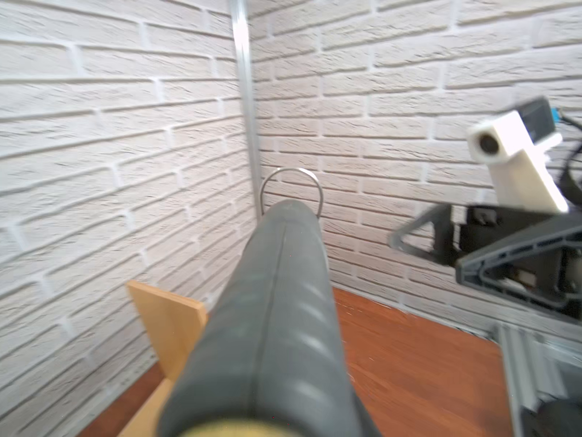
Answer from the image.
Is pixel 154,238 less than 30 centimetres out from the lens? Yes or no? Answer: no
Tell me the distance between the camera and pixel 531,142. (in cm) Answer: 20.3
Depth to pixel 388,347, please. (in cm) Answer: 58.7
Give me the direct distance from pixel 525,168 to pixel 468,77. (in cm) Answer: 37.8
